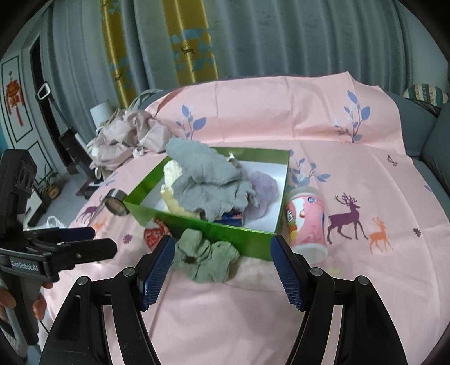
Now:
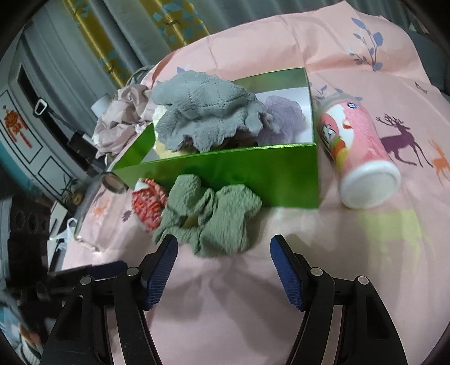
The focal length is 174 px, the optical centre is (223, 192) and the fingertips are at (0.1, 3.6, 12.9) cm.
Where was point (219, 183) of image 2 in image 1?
[214, 238]
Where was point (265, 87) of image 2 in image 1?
[254, 158]
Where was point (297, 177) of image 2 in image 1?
[263, 245]
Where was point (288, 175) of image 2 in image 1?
[257, 241]
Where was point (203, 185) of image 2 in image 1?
[202, 236]
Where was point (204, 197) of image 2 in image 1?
[204, 246]
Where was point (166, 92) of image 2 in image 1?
[183, 157]
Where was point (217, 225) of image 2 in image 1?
[212, 265]
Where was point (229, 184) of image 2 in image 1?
[220, 240]
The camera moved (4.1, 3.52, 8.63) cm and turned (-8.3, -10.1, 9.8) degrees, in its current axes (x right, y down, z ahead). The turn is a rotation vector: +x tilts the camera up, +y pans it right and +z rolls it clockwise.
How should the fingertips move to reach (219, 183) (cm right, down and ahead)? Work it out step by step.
In image 1: (214, 238)
Lens distortion: small
Corrected for the turn = (214, 238) rotated by (8.3, 10.1, -9.8) degrees = (250, 210)
Parallax in x = 250 - 219 = 31 px
Pixels from centre = 250 - 223 = 27 px
Depth = (focal length * move right - pixels from centre * move ahead) / parallax = (174 * 4.1 - 27 * 8.63) / 31 = (713.4 - 233.01) / 31 = 480.39 / 31 = 15.5 cm
Right of the camera = (x - centre x) * depth / focal length = (219 - 223) * 15.5 / 174 = -0.4 cm
Down from the camera = (y - centre y) * depth / focal length = (183 - 192) * 15.5 / 174 = -0.8 cm
From the fingertips = (right, down, depth) - fingertips = (-0.4, -0.8, 15.5) - (0.1, 3.6, 12.9) = (-0.5, -4.4, 2.6) cm
If I closed now, would that point be between the fingertips? no
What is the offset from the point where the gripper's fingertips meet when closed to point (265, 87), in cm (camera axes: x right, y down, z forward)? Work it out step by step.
In image 1: (254, 158)
Lens distortion: too large to triangulate
Estimated depth: about 23.9 cm
Right of the camera: about 6.8 cm
Down from the camera: about -17.0 cm
From the fingertips = (right, down, depth) - fingertips = (6.8, -17.0, 23.9) - (0.1, 3.6, 12.9) = (6.7, -20.6, 11.0) cm
If I closed now, would that point be between the fingertips? no
